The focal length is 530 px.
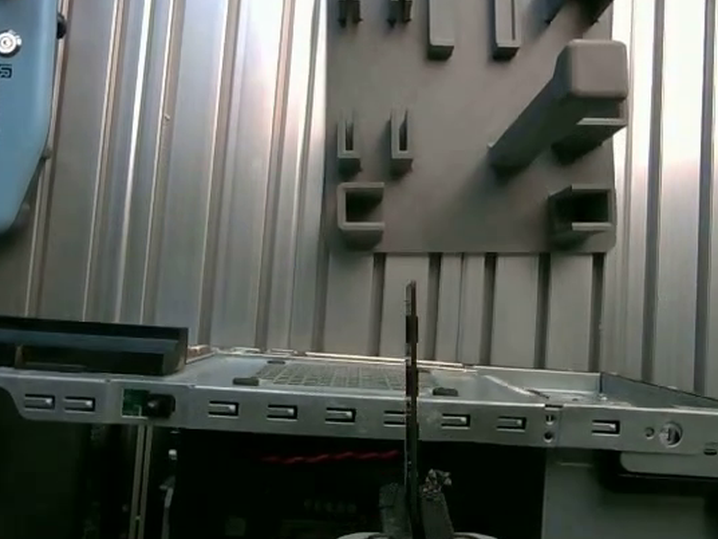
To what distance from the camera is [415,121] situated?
37.8 cm

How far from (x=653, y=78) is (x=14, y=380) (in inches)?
17.14

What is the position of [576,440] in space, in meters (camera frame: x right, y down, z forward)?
(0.085, 0.067, 0.202)

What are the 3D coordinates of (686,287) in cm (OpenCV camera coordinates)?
(23.8, 1.3, 37.4)

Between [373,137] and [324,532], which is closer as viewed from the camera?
[324,532]

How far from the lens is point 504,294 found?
374mm

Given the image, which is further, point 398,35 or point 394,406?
point 398,35

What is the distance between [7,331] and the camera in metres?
0.234

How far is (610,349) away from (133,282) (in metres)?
0.340

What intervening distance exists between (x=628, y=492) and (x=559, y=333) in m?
0.170

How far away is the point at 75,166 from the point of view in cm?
38.0

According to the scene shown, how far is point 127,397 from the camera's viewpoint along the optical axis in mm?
201

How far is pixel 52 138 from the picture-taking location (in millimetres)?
382

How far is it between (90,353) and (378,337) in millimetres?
196

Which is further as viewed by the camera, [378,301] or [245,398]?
[378,301]

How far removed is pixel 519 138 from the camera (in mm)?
324

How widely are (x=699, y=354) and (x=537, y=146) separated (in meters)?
0.196

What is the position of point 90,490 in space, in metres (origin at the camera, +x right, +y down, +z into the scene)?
(-0.177, 0.145, 0.348)

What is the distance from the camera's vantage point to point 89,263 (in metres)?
0.374

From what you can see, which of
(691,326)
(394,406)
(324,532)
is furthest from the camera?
(691,326)

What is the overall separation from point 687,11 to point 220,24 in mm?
348

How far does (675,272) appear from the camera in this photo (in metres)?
0.375

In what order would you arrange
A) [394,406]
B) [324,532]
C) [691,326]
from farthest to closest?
1. [691,326]
2. [324,532]
3. [394,406]
